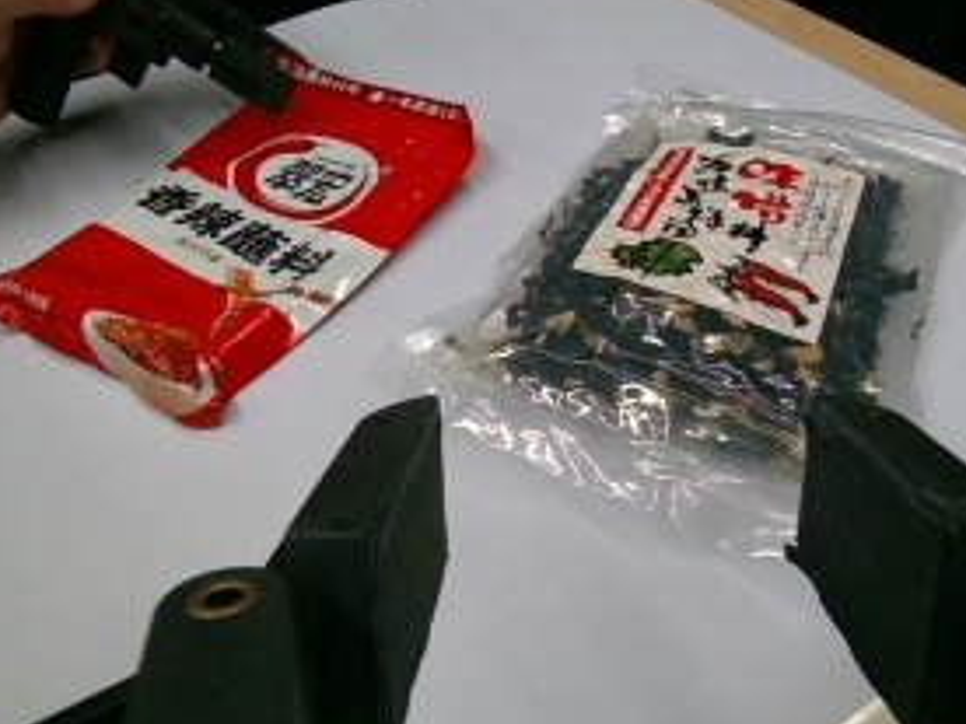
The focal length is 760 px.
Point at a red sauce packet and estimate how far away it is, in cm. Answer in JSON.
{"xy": [176, 295], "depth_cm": 33.1}
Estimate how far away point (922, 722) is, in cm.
7.4
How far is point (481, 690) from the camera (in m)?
0.234
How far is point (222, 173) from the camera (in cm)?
39.9
